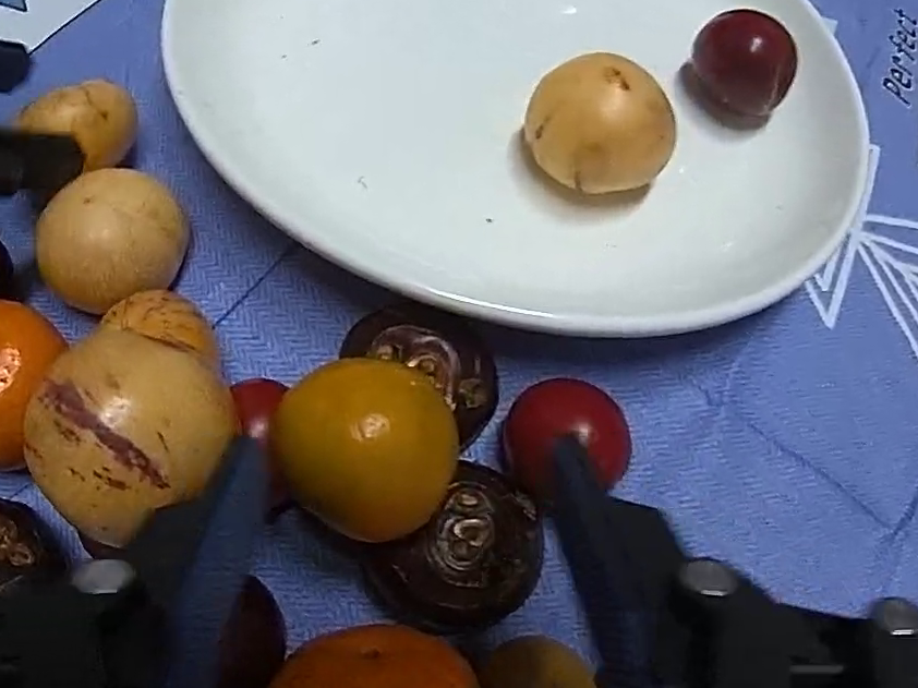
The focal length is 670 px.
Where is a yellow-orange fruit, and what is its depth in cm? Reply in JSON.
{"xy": [366, 445], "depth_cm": 12.3}
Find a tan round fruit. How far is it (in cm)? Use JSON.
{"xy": [600, 123], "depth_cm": 17.9}
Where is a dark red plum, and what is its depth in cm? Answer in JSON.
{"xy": [745, 64], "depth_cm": 20.0}
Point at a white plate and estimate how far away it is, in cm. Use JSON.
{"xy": [370, 111], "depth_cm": 21.8}
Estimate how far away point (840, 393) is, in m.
0.183
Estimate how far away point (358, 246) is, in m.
0.163
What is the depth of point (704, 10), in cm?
25.5
